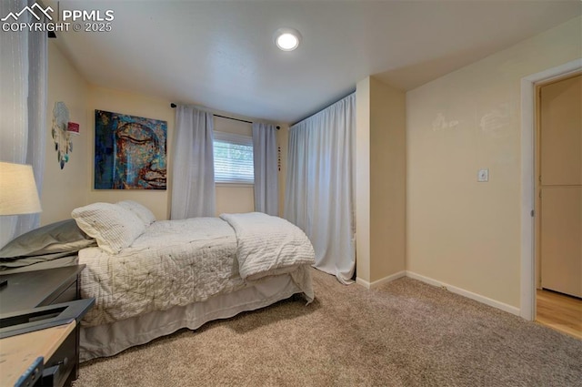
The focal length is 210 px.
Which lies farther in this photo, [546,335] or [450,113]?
[450,113]

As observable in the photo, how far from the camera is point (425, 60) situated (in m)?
2.01

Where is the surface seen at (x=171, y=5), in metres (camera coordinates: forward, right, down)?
(1.43, -0.82, -1.30)

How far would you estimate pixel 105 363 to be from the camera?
127 centimetres

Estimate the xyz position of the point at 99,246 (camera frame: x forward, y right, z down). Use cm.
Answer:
(134, -124, 34)

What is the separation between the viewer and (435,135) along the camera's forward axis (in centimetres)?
234

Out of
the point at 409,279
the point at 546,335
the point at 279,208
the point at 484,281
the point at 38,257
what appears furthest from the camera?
the point at 279,208

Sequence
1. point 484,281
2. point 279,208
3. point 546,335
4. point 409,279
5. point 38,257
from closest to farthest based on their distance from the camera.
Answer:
1. point 38,257
2. point 546,335
3. point 484,281
4. point 409,279
5. point 279,208

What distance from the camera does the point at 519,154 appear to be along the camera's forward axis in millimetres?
1758

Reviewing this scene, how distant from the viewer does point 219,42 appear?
178cm

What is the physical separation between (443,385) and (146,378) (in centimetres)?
165

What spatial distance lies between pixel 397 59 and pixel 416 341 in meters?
2.39

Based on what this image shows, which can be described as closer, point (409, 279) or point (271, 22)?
point (271, 22)

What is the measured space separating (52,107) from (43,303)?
1.80 m

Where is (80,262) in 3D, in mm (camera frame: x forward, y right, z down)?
(1227, -1241, 407)

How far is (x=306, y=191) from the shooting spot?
3.36 metres

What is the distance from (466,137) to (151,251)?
297cm

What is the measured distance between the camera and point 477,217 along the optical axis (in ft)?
6.61

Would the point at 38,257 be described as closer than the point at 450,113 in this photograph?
Yes

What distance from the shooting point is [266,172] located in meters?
3.62

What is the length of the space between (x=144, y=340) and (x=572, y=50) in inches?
147

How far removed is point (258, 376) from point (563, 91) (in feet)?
12.4

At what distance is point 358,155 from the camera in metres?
2.43
